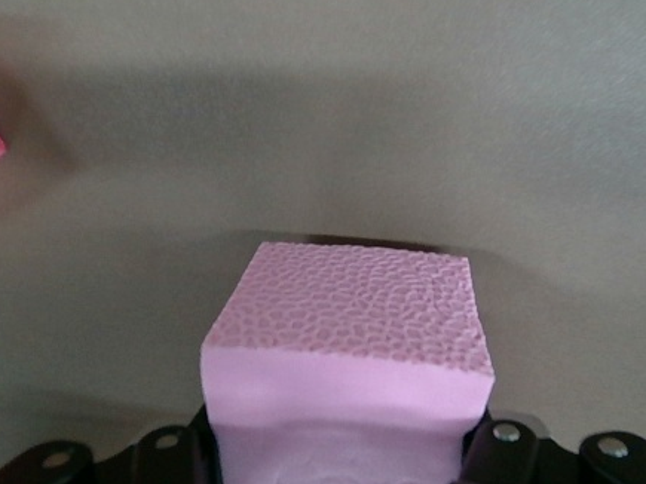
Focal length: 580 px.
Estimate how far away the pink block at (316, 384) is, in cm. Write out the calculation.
Real span ≈ 6.1 cm
Opposite edges: (202, 384), (492, 384)
Span in pixels = 492 - 202 = 290 px
Depth = focal length * real span / span in pixels = 580 * 6.1 / 290 = 12.2 cm
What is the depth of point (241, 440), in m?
0.124
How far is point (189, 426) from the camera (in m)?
0.119
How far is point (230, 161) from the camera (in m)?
0.186
